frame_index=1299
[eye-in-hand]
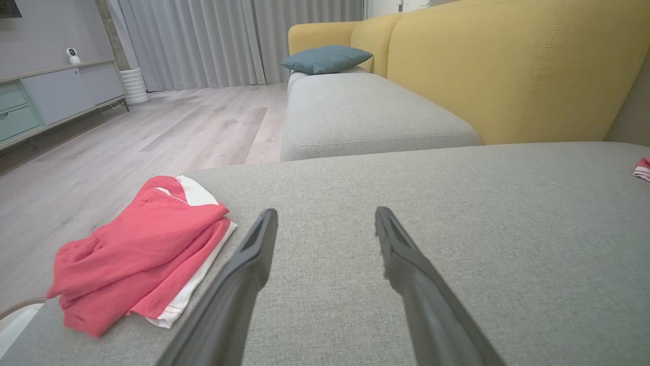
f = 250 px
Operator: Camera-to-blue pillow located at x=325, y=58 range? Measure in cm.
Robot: 158.0
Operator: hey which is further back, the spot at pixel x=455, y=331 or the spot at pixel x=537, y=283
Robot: spot at pixel x=537, y=283
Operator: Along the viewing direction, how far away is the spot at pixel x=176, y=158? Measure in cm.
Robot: 141.7
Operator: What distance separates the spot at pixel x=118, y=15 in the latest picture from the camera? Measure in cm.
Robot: 285.0
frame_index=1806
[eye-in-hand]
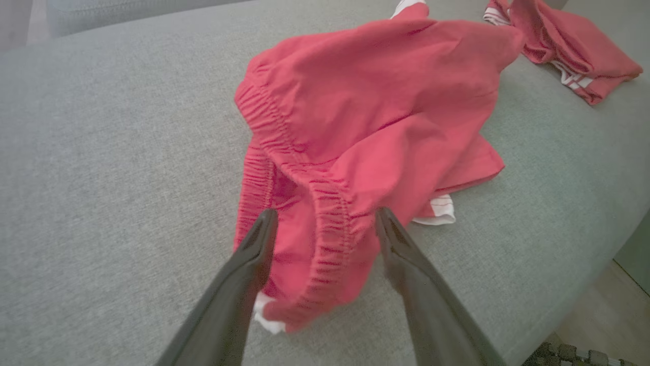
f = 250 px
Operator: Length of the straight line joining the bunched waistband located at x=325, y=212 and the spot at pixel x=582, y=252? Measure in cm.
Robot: 23.0
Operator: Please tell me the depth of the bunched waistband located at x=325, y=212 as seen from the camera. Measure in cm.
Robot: 10.6
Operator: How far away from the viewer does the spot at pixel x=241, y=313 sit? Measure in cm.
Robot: 6.7
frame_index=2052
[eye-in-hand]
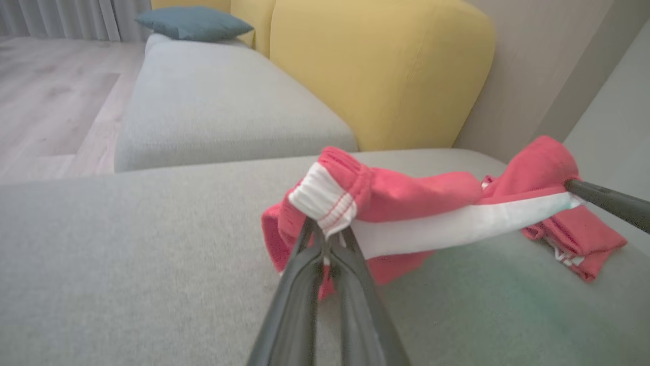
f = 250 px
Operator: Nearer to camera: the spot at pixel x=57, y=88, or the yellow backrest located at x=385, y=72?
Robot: yellow backrest located at x=385, y=72
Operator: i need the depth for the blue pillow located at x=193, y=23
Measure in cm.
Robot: 125.9
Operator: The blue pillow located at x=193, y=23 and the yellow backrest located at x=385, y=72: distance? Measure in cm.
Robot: 121.4
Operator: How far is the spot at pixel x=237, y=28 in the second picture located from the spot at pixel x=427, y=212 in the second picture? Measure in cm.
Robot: 27.0
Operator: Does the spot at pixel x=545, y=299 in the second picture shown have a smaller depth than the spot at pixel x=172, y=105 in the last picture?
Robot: Yes.
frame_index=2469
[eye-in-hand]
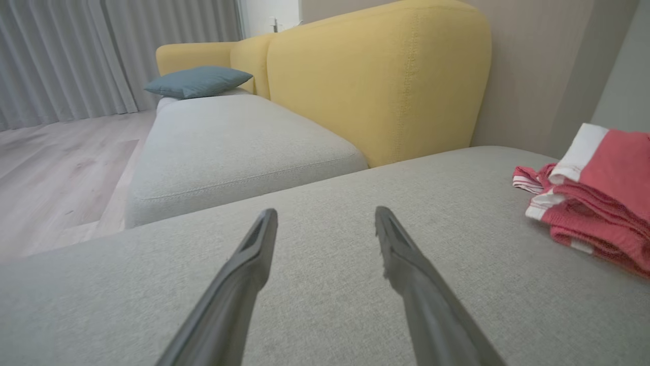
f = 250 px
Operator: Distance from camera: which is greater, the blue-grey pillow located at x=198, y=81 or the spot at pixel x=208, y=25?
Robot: spot at pixel x=208, y=25
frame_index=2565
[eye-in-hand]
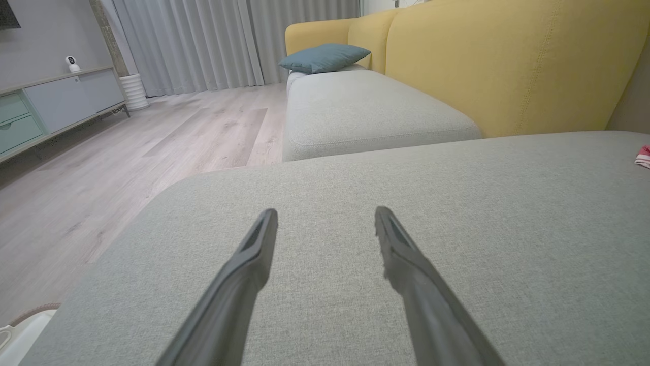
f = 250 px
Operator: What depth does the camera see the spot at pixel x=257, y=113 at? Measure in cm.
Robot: 220.1
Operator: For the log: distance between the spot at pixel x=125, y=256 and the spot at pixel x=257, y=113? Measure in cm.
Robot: 208.7
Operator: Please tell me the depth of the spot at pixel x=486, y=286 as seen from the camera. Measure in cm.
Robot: 21.8
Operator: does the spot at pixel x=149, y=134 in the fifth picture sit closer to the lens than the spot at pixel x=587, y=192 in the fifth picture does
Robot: No.
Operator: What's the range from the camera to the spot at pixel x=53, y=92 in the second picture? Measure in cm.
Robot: 19.1
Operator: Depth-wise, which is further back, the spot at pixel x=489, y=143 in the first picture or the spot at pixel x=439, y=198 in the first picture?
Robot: spot at pixel x=489, y=143 in the first picture
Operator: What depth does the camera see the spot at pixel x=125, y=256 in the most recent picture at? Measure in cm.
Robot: 30.3
